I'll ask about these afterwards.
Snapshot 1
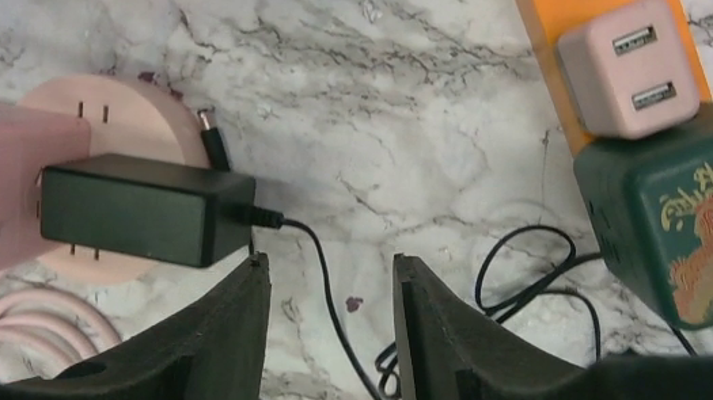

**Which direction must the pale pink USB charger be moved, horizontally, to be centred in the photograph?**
Left

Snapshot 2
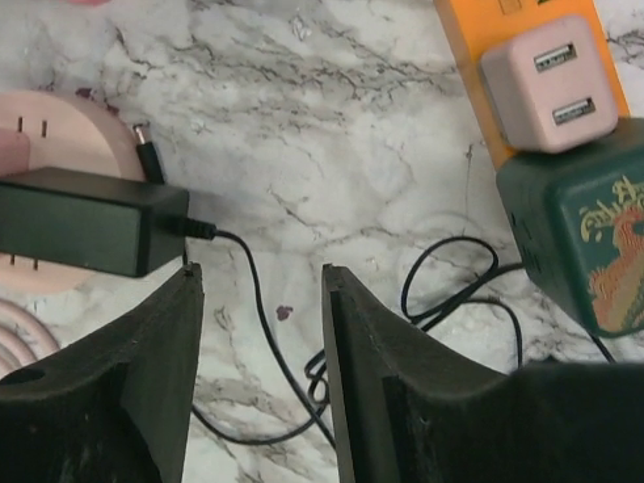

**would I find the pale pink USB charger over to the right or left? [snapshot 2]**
Right

